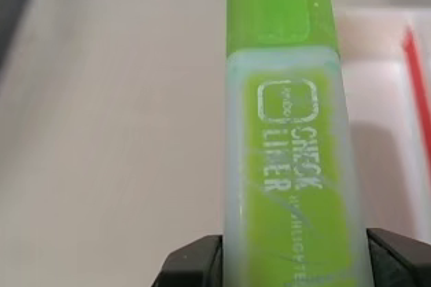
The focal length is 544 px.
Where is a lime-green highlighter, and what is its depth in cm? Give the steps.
Location: (298, 207)
Endpoints: (225, 200), (359, 200)
Size in the image = 359 - 225 = 134 px
True size ≈ 2.3 cm
Distance = focal length · true size / size in the image = 544 · 2.3 / 134 = 9.3 cm
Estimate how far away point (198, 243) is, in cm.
9.2
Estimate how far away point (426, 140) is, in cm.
16.5
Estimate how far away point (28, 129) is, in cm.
17.6
